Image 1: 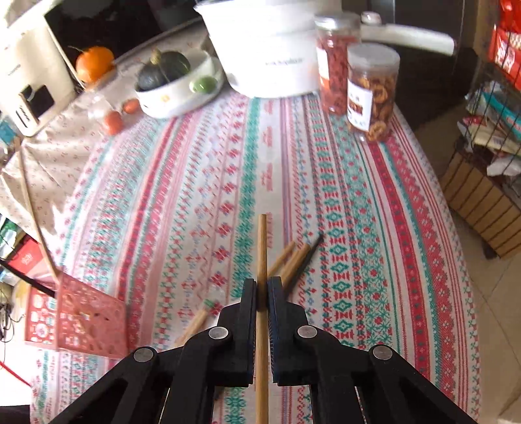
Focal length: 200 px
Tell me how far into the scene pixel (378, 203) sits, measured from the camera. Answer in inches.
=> Estimated at 9.3 inches.
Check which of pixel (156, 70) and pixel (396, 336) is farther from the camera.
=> Pixel (156, 70), I'd say.
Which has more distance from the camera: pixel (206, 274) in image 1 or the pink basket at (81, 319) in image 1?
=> My answer is pixel (206, 274) in image 1.
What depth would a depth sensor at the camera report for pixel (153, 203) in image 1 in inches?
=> It's roughly 12.0 inches from the lens.
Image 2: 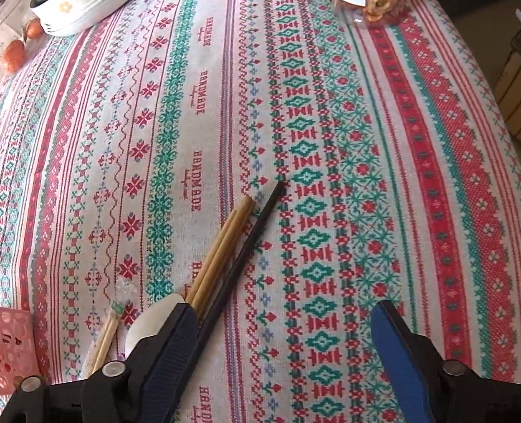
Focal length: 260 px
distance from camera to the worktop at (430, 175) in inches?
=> That's 6.1 inches.
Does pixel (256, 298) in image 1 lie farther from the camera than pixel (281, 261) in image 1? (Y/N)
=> N
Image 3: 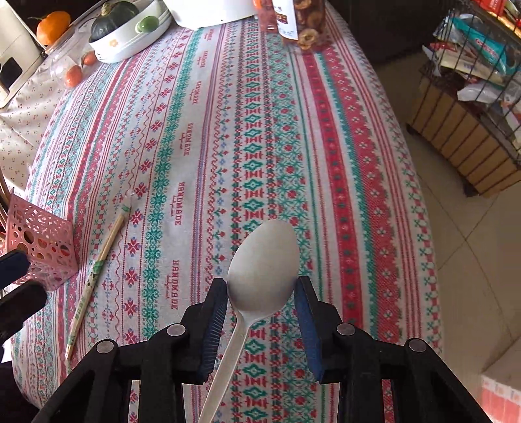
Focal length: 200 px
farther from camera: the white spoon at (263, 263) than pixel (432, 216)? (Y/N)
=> N
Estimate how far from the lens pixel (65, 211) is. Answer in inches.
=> About 9.6 inches from the camera.
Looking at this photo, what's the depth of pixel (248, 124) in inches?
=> About 8.7 inches from the camera.
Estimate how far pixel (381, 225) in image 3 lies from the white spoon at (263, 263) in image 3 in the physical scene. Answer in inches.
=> Around 4.1 inches, point to point.
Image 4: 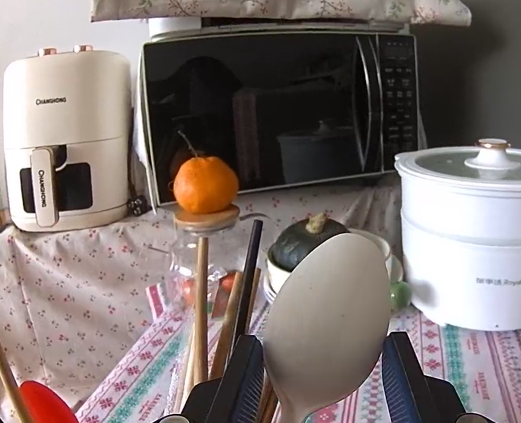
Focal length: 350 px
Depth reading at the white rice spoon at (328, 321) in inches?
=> Depth: 4.3 inches.
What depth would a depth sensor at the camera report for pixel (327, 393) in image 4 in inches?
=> Close to 4.2 inches.
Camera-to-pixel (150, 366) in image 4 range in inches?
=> Close to 17.2 inches.
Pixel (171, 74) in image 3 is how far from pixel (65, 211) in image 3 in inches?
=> Straight line: 9.5 inches.
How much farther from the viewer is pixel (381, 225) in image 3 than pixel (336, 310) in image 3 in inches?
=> Just about 2.7 inches.
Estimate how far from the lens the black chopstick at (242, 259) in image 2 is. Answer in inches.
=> Its depth is about 6.6 inches.
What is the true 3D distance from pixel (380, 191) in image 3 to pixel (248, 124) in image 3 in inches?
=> Around 5.4 inches, point to point.
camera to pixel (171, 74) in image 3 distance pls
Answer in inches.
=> It's about 11.0 inches away.
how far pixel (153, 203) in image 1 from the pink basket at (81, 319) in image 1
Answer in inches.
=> approx 7.4 inches
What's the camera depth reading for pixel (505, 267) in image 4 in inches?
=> It's 14.7 inches away.
